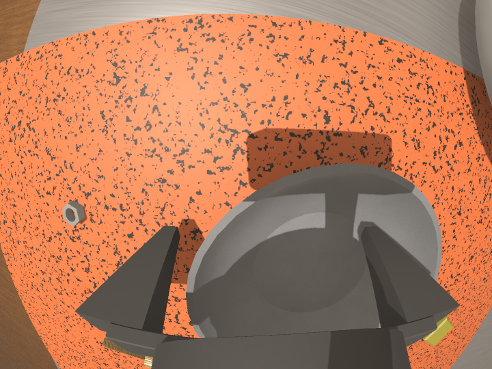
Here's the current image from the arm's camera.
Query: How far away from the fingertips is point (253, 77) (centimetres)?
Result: 7.4 cm
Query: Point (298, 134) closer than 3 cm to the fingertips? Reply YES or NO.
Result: NO
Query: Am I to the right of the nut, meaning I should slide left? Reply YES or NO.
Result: YES
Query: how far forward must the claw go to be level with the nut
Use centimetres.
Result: 1.0 cm
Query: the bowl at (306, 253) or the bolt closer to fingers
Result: the bowl
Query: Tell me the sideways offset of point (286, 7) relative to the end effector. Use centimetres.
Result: 0.6 cm right
